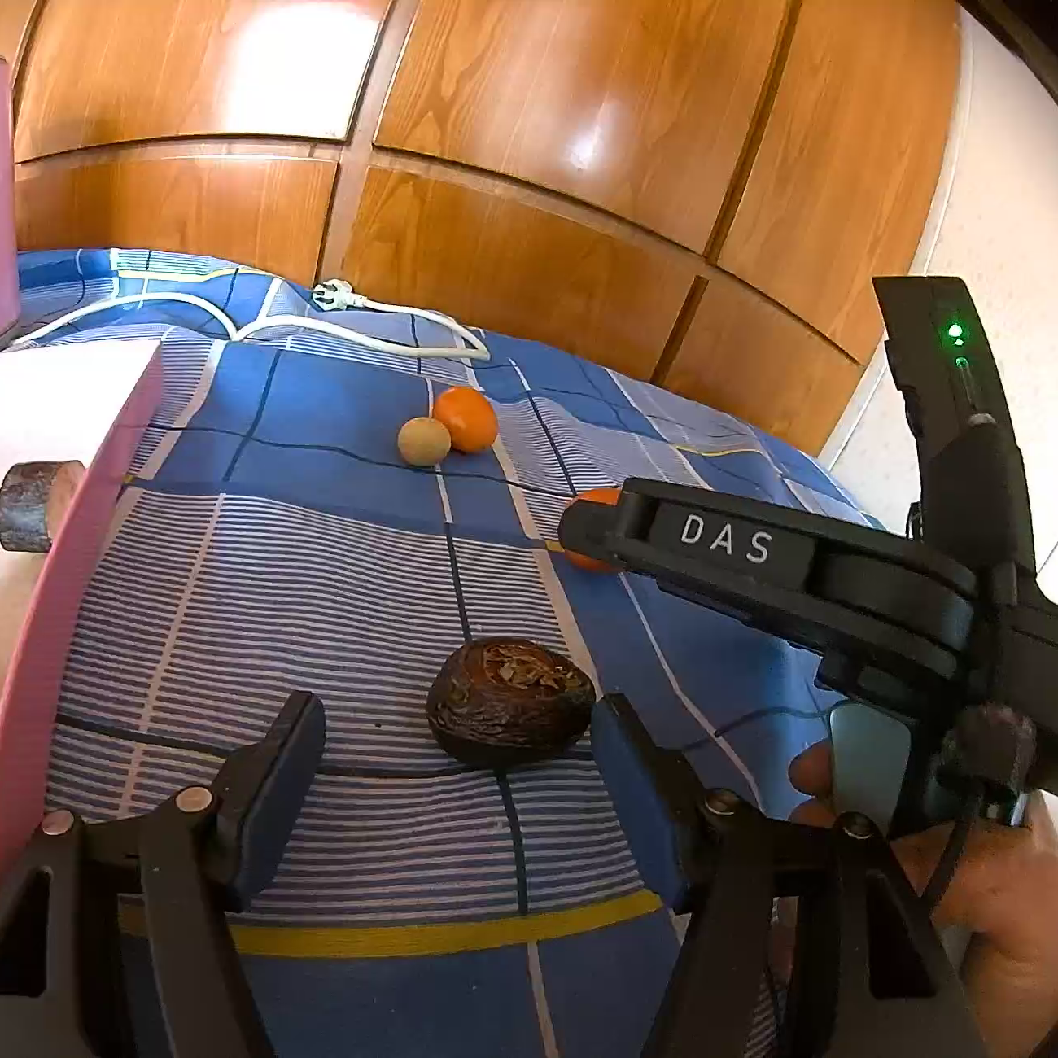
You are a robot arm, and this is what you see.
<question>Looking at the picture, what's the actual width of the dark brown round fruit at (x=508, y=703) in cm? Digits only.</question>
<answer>3.9</answer>
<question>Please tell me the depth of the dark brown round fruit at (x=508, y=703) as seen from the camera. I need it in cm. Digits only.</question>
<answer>11.6</answer>
